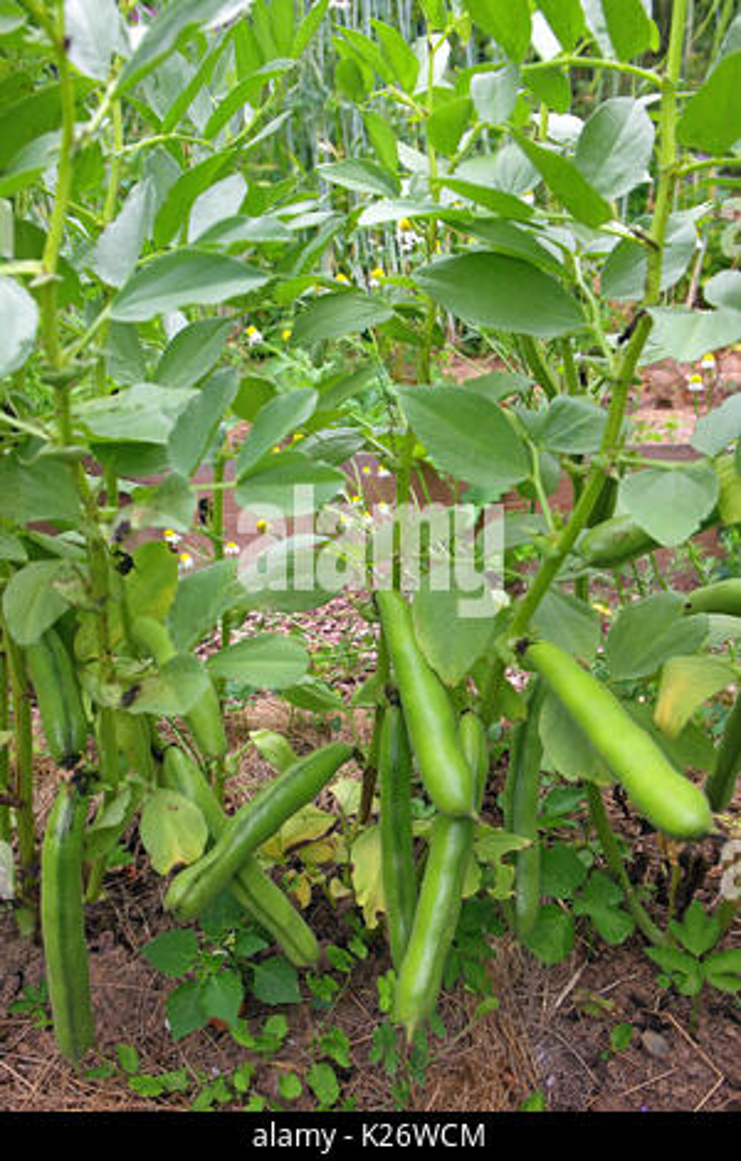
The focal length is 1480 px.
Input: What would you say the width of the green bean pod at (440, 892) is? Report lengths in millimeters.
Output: approx. 20 mm
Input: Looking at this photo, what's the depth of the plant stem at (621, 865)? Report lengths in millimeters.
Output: approx. 885 mm
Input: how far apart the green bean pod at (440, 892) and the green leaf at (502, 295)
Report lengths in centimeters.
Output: approx. 29.1 cm
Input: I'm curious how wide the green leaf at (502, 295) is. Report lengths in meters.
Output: approx. 0.034 m
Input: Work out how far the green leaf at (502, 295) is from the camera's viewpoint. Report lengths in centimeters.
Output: approx. 69.4 cm
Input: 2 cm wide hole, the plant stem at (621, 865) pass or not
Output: yes
